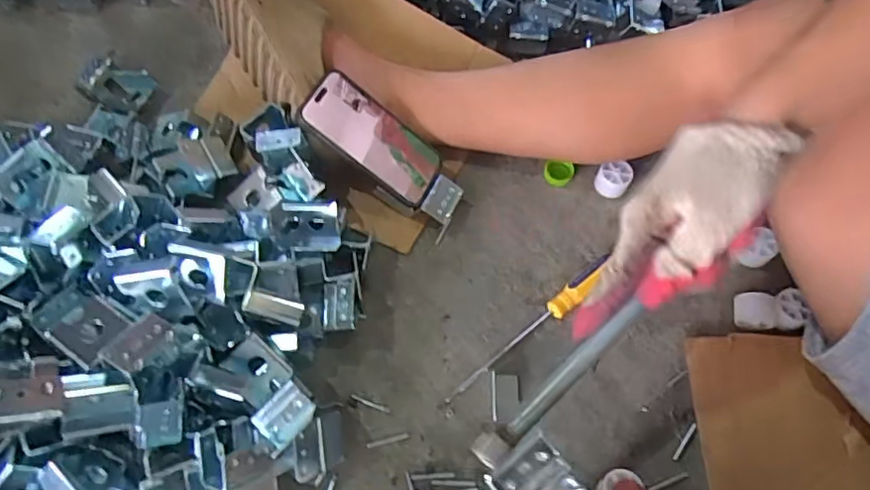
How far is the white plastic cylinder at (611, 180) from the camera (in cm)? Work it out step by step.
Edge pixels: (593, 180), (633, 180)
Real size parallel to the image plane ≈ 4.2 cm
Size in the image = 633 − 593 = 40 px
Focal length ≈ 590 px
Depth = focal length × real size ÷ size in the image = 590 × 4.2 ÷ 40 = 62.0 cm
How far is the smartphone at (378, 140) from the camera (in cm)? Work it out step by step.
Edge pixels: (311, 93), (432, 184)
Real size parallel to the image plane ≈ 15.0 cm
Size in the image = √((432 − 311)² + (184 − 93)²) = 151 px
Depth = focal length × real size ÷ size in the image = 590 × 15.0 ÷ 151 = 58.6 cm
